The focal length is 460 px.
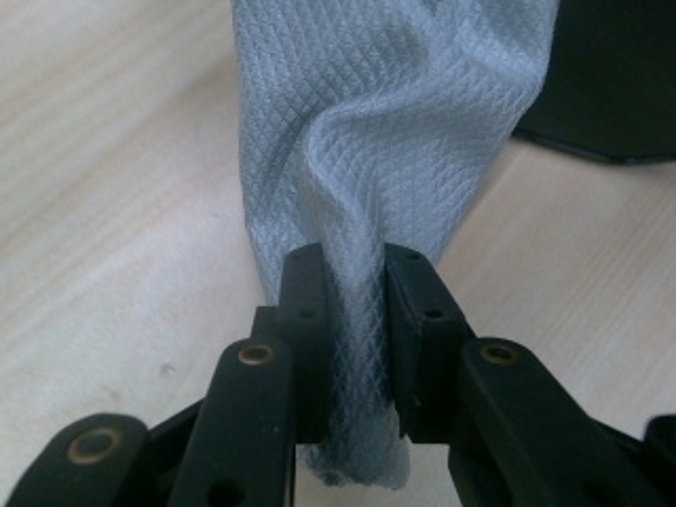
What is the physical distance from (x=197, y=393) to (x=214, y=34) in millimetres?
111

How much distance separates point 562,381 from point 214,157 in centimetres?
12.6

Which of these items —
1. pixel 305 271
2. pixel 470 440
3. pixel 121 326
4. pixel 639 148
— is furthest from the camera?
pixel 639 148

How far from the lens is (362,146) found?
0.10 metres

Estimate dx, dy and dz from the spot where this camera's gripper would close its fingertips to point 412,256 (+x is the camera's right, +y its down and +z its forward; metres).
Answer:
(0.013, -0.007, -0.017)

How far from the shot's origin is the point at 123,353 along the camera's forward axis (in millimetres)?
122

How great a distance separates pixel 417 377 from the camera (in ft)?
0.25

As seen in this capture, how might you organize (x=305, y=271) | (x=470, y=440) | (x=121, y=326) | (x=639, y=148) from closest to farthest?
(x=470, y=440), (x=305, y=271), (x=121, y=326), (x=639, y=148)

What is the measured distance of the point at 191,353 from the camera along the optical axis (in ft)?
0.41

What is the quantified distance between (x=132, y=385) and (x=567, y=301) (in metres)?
0.13

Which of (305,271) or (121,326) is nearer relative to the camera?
(305,271)

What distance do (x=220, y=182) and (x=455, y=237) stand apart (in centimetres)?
7.4

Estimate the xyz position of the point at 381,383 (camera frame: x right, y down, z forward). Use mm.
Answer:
(8, 25, 90)

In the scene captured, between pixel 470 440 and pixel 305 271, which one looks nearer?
pixel 470 440

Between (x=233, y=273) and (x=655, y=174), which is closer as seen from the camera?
(x=233, y=273)

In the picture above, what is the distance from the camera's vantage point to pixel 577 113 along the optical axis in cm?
16.0

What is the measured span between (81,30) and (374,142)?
10.6 cm

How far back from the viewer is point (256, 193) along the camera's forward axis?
111 mm

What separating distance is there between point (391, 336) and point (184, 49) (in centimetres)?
11.2

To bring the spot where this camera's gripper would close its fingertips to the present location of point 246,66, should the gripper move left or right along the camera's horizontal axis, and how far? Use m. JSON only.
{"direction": "left", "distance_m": 0.023}

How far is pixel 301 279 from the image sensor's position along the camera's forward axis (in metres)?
0.09

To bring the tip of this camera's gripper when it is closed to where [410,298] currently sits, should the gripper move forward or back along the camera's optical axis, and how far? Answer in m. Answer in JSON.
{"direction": "back", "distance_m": 0.033}

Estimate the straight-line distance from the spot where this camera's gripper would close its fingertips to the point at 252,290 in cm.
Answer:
3.3

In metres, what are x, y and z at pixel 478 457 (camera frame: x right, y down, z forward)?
(0.021, 0.030, 0.069)

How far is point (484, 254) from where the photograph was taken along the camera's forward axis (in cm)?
14.6

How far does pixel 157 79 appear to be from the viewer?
0.455ft

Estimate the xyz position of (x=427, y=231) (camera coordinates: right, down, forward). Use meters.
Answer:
(0.022, -0.005, 0.114)
